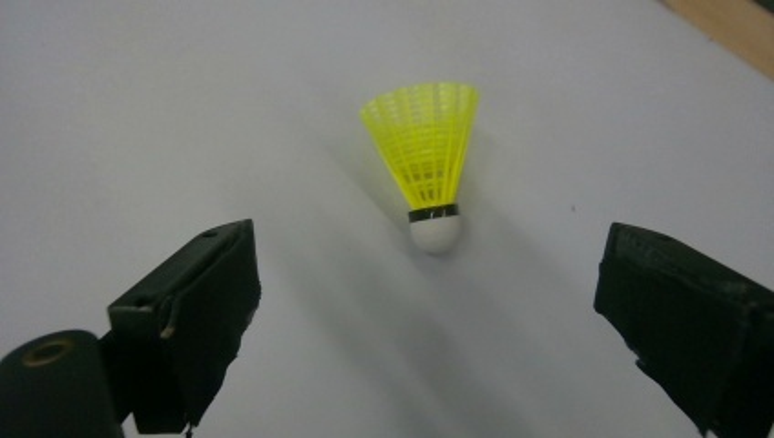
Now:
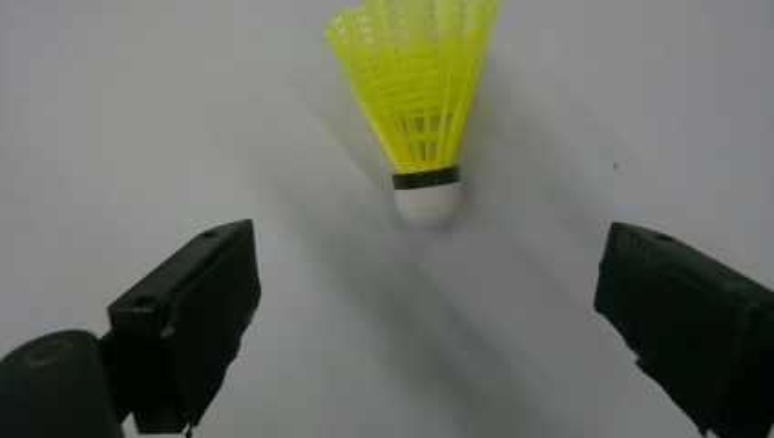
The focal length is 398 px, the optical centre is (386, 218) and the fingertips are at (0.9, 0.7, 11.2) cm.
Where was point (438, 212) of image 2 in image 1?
[445, 238]
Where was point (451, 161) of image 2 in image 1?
[453, 199]
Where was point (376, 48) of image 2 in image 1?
[399, 120]
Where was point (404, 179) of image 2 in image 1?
[417, 214]
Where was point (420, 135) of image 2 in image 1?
[430, 180]
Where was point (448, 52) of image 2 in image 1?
[449, 123]
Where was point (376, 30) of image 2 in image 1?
[400, 108]
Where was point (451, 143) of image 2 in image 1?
[452, 186]
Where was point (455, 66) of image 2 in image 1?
[454, 132]
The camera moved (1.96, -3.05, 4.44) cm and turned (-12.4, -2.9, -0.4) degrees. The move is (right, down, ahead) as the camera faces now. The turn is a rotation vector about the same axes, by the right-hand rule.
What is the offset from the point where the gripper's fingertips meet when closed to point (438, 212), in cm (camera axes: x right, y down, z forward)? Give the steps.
Match in image 1: (445, 238)
Lens distortion: small
Without the rotation = (445, 238) rotated by (12.4, 2.9, 0.4) degrees = (467, 152)
Disparity in y = 152 − 212 = -60 px
Pixels from centre = 152 − 218 = -66 px
Depth = (focal length × move down − pixels from centre × move ahead) / disparity = (398 × (-3.05) − (-66) × 4.44) / (-60) = (-1213.9 − (-293.04)) / (-60) = -920.86 / (-60) = 15.3 cm
Right of the camera = (x − centre x) × depth / focal length = (438 − 386) × 15.3 / 398 = 2.0 cm
Down from the camera = (y − centre y) × depth / focal length = (212 − 218) × 15.3 / 398 = -0.2 cm
Offset = (right, down, depth) − fingertips = (2.0, -0.2, 15.3) − (0.9, 0.7, 11.2) = (1.1, -0.9, 4.1) cm
Between the fingers? no
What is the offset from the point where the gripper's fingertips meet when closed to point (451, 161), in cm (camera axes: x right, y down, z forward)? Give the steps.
Match in image 1: (453, 199)
Lens distortion: small
Without the rotation = (453, 199) rotated by (12.4, 2.9, 0.4) degrees = (477, 110)
Disparity in y = 110 − 161 = -51 px
Pixels from centre = 110 − 218 = -108 px
Depth = (focal length × move down − pixels from centre × move ahead) / disparity = (398 × (-3.05) − (-108) × 4.44) / (-51) = (-1213.9 − (-479.52)) / (-51) = -734.38 / (-51) = 14.4 cm
Right of the camera = (x − centre x) × depth / focal length = (451 − 386) × 14.4 / 398 = 2.4 cm
Down from the camera = (y − centre y) × depth / focal length = (161 − 218) × 14.4 / 398 = -2.1 cm
Offset = (right, down, depth) − fingertips = (2.4, -2.1, 14.4) − (0.9, 0.7, 11.2) = (1.5, -2.8, 3.2) cm
Between the fingers? no
